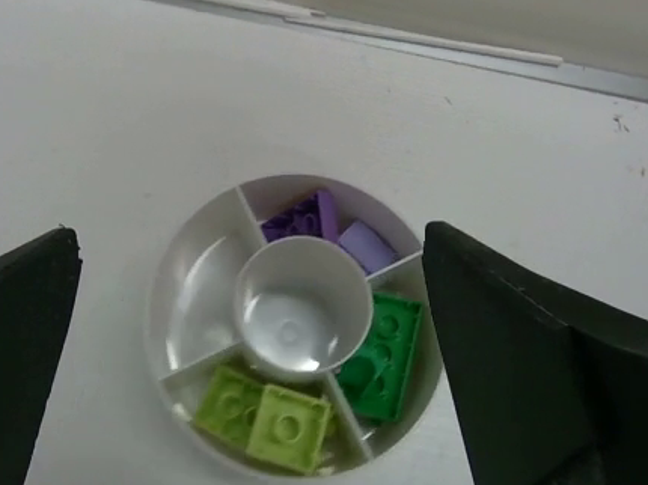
**Do I correct left or right to get aligned with the green lego at (293, 419)?**
I'd say right.

